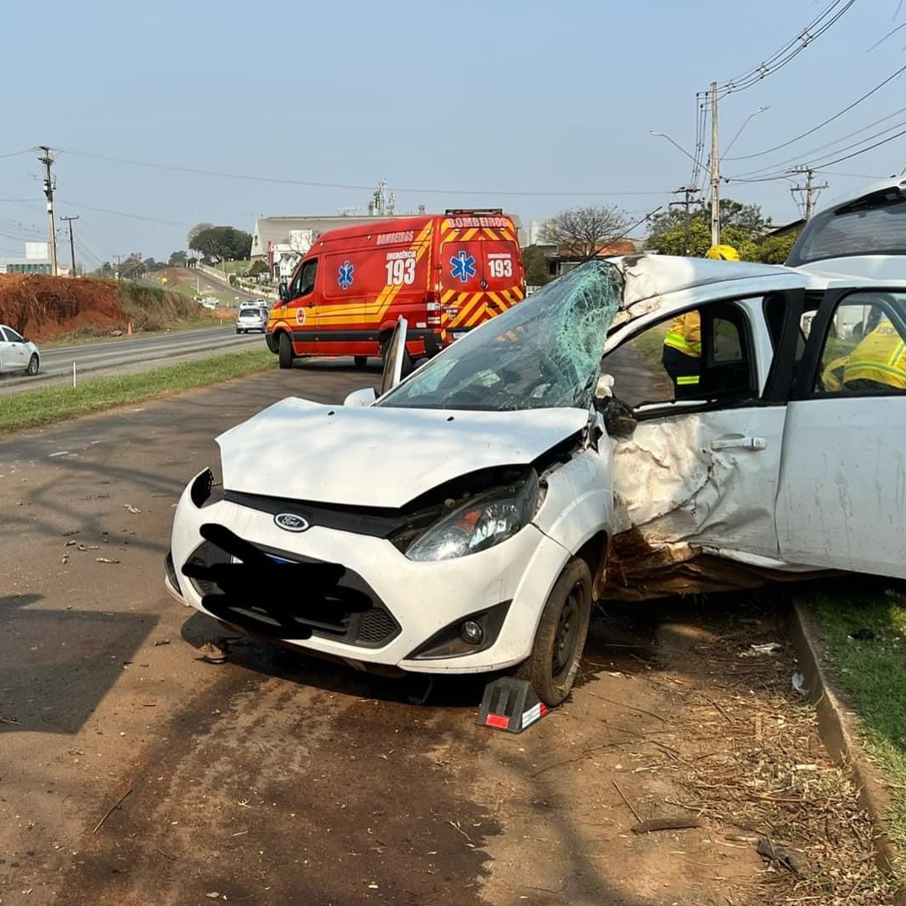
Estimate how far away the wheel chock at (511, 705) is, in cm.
400.0
